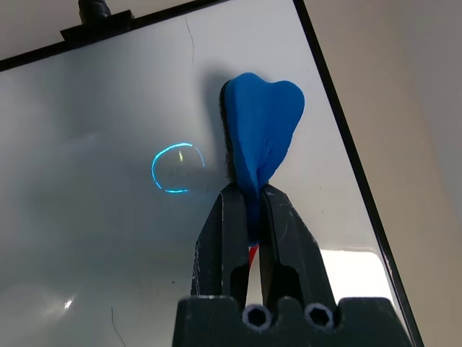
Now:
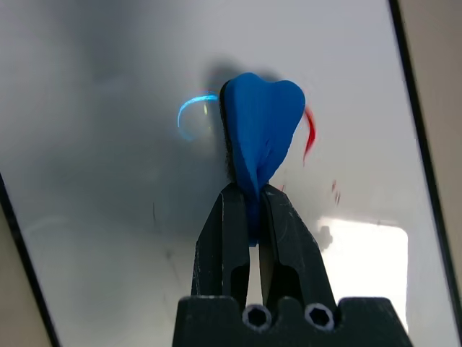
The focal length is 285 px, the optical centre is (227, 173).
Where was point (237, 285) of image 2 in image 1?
on the gripper
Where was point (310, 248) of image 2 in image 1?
on the gripper
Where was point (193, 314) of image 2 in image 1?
on the gripper
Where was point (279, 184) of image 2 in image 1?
hidden
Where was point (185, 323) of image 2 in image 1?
on the gripper
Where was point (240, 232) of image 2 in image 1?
on the gripper
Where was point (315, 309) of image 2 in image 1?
on the gripper
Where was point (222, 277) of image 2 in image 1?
on the gripper
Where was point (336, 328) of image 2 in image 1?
on the gripper
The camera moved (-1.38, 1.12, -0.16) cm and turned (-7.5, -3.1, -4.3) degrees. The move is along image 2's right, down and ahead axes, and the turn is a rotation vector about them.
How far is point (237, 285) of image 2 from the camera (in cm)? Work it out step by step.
Match in image 1: it moves with the camera, so can't triangulate
Depth ≈ 7.7 cm
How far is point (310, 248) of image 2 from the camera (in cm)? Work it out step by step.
Match in image 1: it moves with the camera, so can't triangulate
Depth ≈ 8.3 cm
